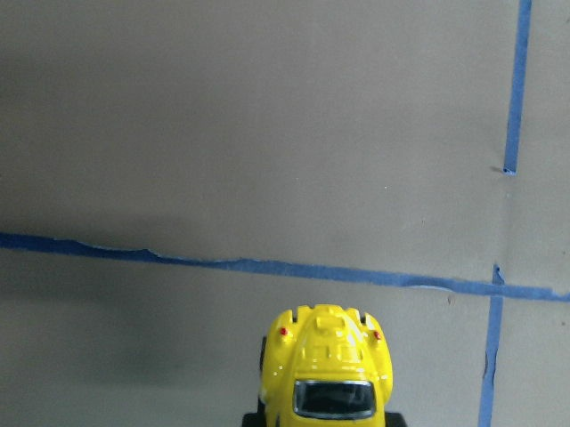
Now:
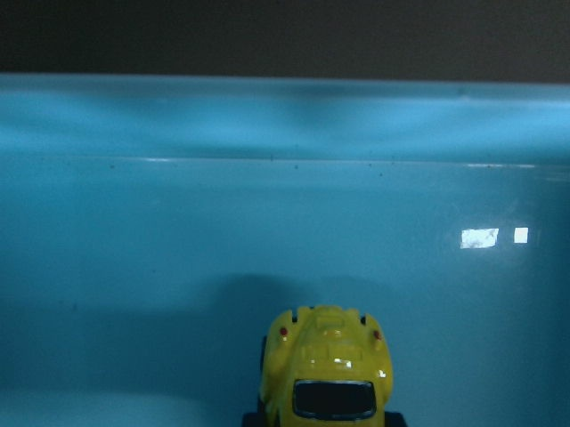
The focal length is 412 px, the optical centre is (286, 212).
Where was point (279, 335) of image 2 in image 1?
moved
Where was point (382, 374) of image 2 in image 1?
moved
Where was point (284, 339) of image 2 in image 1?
moved
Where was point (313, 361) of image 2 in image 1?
moved
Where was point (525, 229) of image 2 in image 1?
out of view
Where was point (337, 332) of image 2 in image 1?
moved
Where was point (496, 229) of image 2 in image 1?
out of view
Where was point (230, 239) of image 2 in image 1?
out of view
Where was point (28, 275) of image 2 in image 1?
out of view
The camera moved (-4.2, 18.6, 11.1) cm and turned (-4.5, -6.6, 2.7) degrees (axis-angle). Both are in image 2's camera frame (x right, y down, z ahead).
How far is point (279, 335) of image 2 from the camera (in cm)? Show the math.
In image 1: it moved, so can't triangulate
Estimated depth ≈ 14.1 cm
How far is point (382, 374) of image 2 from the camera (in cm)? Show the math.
In image 1: it moved, so can't triangulate
Estimated depth ≈ 13.4 cm
